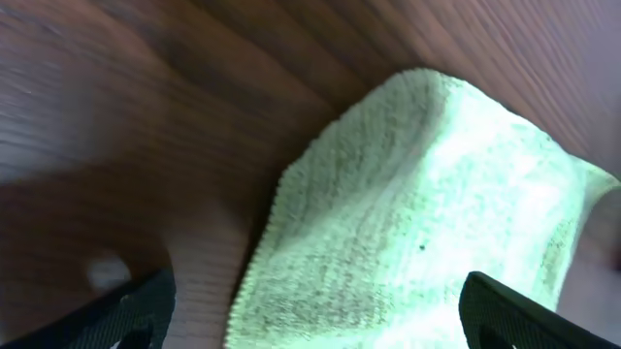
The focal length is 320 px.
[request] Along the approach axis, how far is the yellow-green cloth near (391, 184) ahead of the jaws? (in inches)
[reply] Something like 2.0 in.
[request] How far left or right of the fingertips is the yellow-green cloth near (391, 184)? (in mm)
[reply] Maybe 35 mm right.
